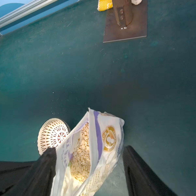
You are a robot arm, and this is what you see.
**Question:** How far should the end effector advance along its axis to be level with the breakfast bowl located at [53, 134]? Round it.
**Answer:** ~21 cm

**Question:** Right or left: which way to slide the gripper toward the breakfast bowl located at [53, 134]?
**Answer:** Left

